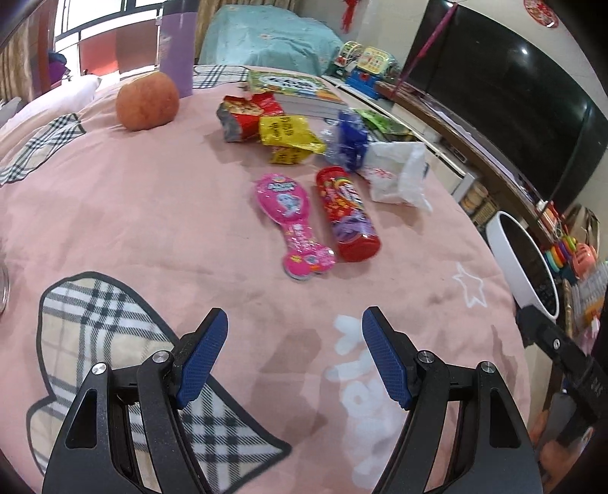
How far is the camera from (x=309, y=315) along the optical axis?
14.7 centimetres

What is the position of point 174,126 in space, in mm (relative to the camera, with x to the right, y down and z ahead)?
(-153, -161, 246)

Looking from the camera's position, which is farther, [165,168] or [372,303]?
[165,168]

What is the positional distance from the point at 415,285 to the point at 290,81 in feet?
1.349

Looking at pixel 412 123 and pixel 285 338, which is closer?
pixel 285 338

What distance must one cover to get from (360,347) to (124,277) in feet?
0.546

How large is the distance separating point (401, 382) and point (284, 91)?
392mm

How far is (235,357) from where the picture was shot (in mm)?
122

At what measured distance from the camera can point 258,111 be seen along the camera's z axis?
22.8 cm

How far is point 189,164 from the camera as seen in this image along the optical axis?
20.8cm

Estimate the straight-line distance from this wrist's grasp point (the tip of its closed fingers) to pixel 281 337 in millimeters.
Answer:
19

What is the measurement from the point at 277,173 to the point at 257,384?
170 mm

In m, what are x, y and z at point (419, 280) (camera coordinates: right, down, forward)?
(0.110, 0.026, 0.181)

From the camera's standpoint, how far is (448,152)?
3.085ft

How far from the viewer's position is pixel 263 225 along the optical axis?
18.2 centimetres

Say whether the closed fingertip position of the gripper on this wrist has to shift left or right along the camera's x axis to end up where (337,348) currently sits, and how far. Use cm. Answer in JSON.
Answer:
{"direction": "right", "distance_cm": 2.8}

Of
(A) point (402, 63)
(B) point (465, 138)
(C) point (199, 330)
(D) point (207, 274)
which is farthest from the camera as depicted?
(A) point (402, 63)

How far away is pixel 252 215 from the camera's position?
186 millimetres

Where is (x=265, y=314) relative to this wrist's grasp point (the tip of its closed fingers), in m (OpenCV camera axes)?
(-0.017, 0.005, 0.010)

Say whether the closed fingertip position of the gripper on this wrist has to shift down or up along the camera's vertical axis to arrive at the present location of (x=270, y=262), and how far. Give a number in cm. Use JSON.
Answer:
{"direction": "up", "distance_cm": 2.6}

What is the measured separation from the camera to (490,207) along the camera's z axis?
2.713 feet

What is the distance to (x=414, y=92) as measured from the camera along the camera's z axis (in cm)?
105.6

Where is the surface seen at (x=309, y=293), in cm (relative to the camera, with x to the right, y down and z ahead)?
(1.1, 2.9, 15.5)

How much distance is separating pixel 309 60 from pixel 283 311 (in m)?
1.710

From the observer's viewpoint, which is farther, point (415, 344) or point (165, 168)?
point (165, 168)

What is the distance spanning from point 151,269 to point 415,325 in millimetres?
196

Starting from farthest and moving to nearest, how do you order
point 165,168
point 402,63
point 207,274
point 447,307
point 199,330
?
1. point 402,63
2. point 165,168
3. point 447,307
4. point 207,274
5. point 199,330
